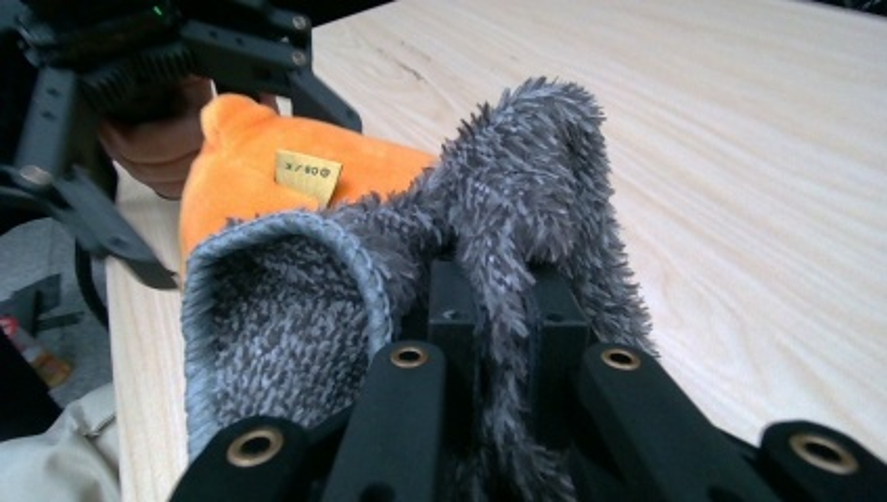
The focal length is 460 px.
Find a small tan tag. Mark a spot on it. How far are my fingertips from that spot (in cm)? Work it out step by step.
Where the fingertips would meet: pixel (479, 277), depth ~ 11.2 cm
Small tan tag: pixel (308, 174), depth ~ 13.7 cm
Ahead = object depth - fingertip depth = 13.7 - 11.2 = 2.5 cm
Right of the fingertips ~ -4.9 cm
Down from the fingertips ~ -2.9 cm
Straight-line distance = sqrt(ahead**2 + right**2 + down**2) = sqrt(2.5**2 + (-4.9)**2 + (-2.9)**2) = 6.2 cm
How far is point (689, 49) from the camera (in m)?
0.374
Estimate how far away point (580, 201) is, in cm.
9.6
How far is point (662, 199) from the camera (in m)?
0.255
